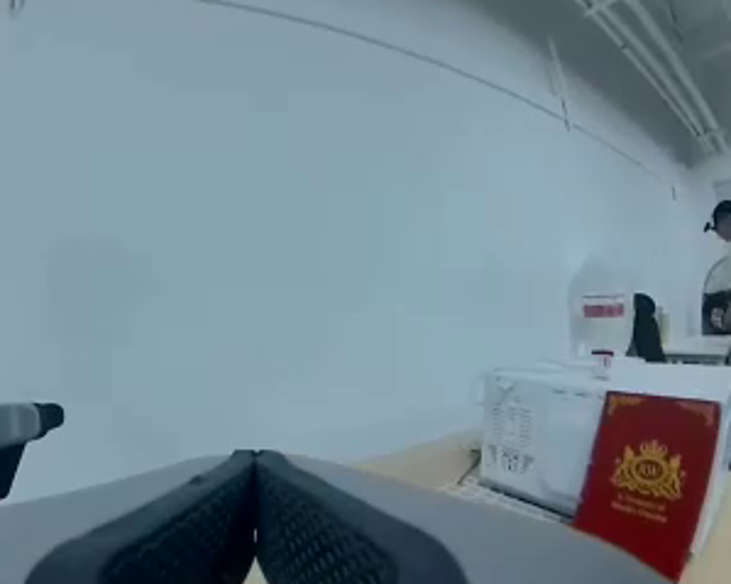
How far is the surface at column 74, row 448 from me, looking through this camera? The camera is 661 mm from the surface at column 74, row 448.
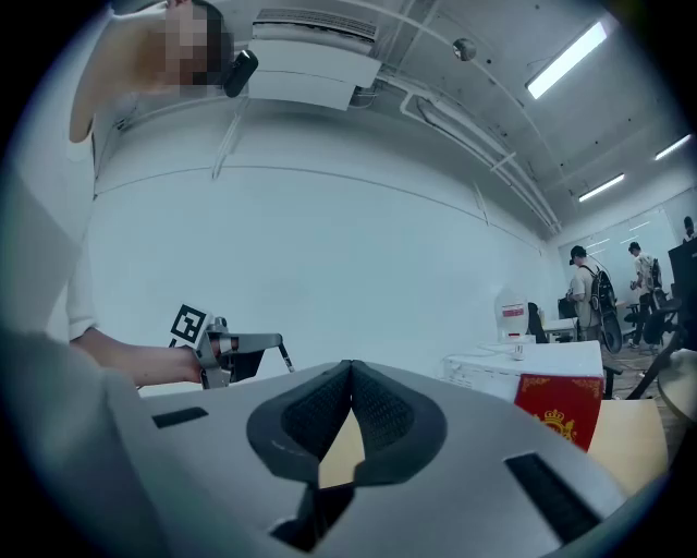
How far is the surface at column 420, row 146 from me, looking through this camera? The camera is 1567 mm from the surface at column 420, row 146.
